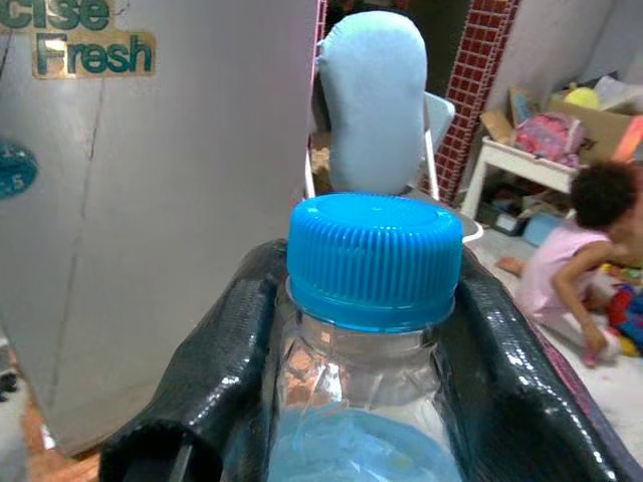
From the camera's point of view, is pixel (81, 125) or the bottle near (373, 330) farther away?
(a) the bottle near (373, 330) (b) pixel (81, 125)
Answer: b
What's the z-distance of pixel (343, 172) from the camera?
(a) 104.7 cm (b) 227.1 cm (c) 71.1 cm (d) 154.2 cm
Answer: a
Pixel (262, 133) — depth?
(a) 128.1 cm (b) 59.3 cm (c) 27.5 cm
Answer: b
What depth would a depth sensor at the camera report for pixel (515, 334)?
(a) 13.0 cm (b) 6.3 cm (c) 9.0 cm
Answer: b
what is distance of pixel (222, 307) to the camera
(a) 4.2 cm (b) 7.0 cm
Answer: b
